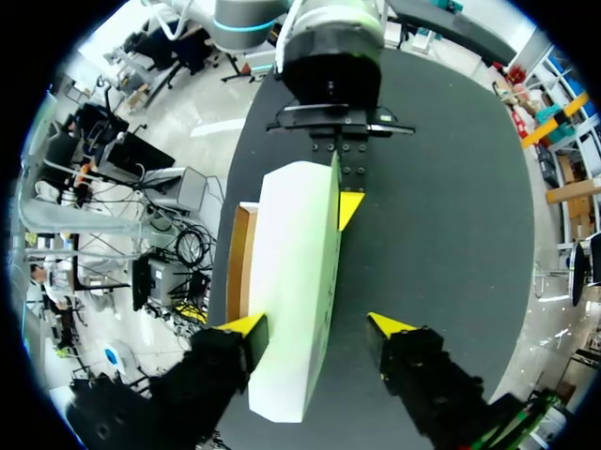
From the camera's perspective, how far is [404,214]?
0.284 metres

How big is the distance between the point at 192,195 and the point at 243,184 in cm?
84.8

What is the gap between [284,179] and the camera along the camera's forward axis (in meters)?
0.130

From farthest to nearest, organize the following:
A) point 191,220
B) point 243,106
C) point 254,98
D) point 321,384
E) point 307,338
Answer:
point 243,106 → point 191,220 → point 254,98 → point 321,384 → point 307,338

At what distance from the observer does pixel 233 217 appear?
0.310 metres

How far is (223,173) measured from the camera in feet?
3.688

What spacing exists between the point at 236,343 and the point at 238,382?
2.0 cm

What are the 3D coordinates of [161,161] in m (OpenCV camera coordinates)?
(-1.149, -0.594, 1.053)

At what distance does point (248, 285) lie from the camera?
297 millimetres

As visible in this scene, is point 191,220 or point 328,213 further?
point 191,220

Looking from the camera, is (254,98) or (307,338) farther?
(254,98)

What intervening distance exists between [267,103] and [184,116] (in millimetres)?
1702

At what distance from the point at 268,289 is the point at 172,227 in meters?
1.203

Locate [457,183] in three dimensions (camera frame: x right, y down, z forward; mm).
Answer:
(260, -104, 277)

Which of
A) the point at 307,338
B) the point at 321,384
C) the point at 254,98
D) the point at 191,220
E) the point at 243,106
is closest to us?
the point at 307,338

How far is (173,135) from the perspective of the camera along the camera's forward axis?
49.43 inches

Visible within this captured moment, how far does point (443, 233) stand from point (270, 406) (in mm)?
331

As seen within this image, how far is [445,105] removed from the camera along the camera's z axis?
288 mm

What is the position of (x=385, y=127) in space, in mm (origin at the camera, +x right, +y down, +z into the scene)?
(62, -99, 143)

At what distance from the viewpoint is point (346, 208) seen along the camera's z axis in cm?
16.1

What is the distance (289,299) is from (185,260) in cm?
116.8

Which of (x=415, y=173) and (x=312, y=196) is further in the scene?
(x=415, y=173)

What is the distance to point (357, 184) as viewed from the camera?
155 millimetres
